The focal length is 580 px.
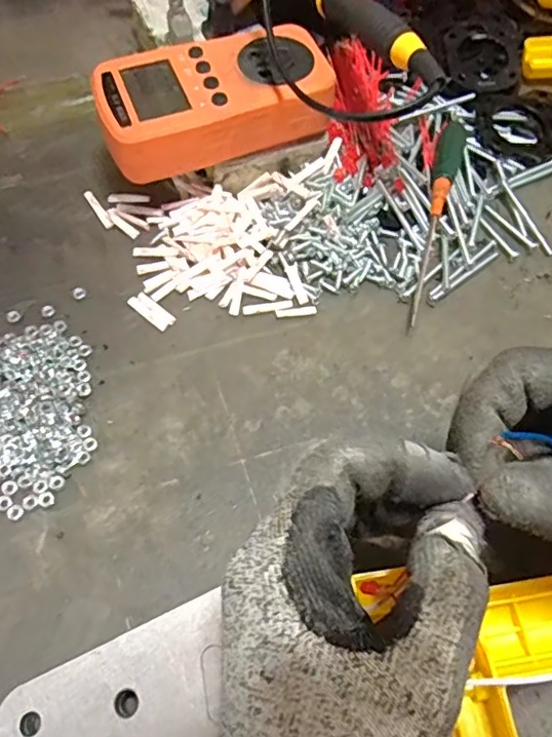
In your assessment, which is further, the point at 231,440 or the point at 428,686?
the point at 231,440

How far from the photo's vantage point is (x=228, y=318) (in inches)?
12.57

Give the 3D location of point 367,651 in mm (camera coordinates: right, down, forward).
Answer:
(24, 73, 148)

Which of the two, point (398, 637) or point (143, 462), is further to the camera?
point (143, 462)

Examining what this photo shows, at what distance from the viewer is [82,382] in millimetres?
297

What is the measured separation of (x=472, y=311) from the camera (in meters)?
0.328

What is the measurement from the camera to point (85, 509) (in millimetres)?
270

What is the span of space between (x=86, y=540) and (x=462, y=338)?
0.220 meters

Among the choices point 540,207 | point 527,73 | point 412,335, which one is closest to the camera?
point 412,335

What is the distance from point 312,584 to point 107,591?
0.440 feet

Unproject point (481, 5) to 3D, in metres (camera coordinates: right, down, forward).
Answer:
(0.152, -0.268, 0.426)

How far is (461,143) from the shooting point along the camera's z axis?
366 mm

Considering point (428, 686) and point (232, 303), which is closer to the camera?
point (428, 686)

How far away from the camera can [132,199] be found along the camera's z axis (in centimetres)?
35.0

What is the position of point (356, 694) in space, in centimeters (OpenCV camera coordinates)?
(2.0, 8.1, 14.2)

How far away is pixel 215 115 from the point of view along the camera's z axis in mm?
302

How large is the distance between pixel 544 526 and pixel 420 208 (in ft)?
0.740

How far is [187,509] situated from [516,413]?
0.504 feet

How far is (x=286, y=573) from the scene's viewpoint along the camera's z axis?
0.154 meters

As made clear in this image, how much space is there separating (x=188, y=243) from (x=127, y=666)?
21.8 cm

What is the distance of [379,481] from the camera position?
177mm

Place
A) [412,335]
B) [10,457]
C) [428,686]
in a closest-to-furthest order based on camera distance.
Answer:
[428,686] < [10,457] < [412,335]

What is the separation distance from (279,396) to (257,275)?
0.246ft
